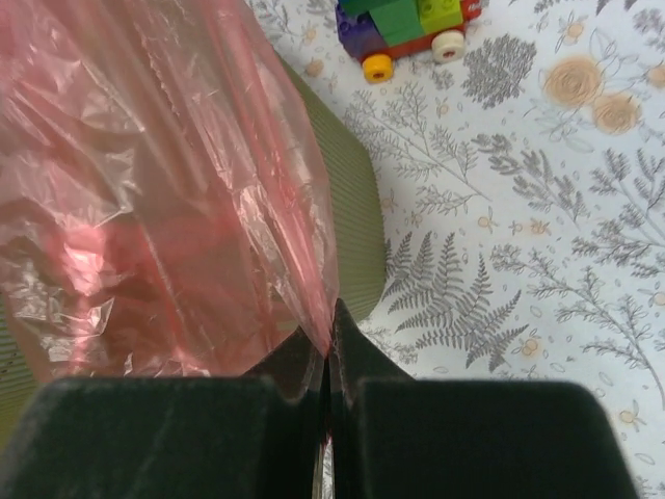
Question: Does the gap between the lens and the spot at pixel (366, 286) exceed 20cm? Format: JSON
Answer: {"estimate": true}

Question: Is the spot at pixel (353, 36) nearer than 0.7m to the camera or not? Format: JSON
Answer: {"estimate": true}

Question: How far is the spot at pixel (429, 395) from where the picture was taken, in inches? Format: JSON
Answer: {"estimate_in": 1.3}

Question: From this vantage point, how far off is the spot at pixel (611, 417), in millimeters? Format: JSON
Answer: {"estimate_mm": 300}

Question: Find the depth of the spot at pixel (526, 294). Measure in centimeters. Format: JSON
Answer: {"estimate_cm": 32.8}

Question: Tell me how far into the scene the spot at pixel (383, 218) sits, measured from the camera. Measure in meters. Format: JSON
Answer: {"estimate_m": 0.382}

